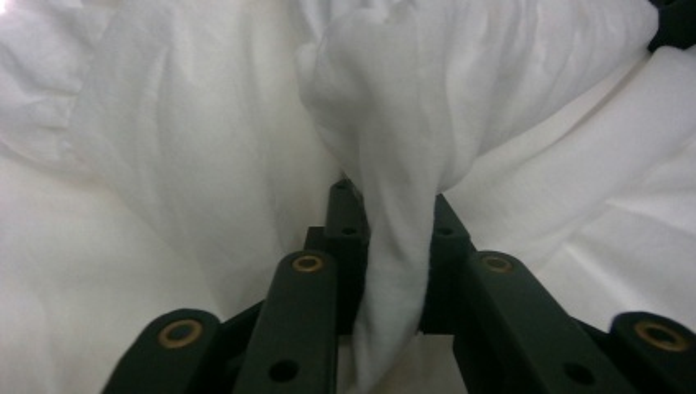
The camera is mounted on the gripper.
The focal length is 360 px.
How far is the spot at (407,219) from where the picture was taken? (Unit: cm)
7.7
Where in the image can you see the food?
not found
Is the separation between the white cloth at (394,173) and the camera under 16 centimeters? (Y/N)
Y
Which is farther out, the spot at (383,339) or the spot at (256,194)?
spot at (256,194)
